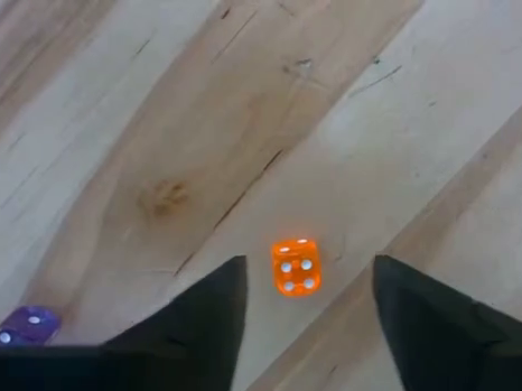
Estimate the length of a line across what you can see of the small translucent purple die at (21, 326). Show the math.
Actual size ≈ 2.0 cm
Edge pixels: (0, 326), (59, 326)
Apparent size = 59 − 0 = 59 px
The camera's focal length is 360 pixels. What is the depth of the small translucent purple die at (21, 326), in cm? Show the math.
Distance from the camera = focal length × actual size / apparent size = 360 × 2.0 / 59 = 12.2 cm
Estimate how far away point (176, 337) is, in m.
0.060
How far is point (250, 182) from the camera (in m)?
0.117
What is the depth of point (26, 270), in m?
0.120
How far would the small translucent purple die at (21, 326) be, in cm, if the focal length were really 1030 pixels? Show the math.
Distance from the camera = focal length × actual size / apparent size = 1030 × 2.0 / 59 = 34.9 cm
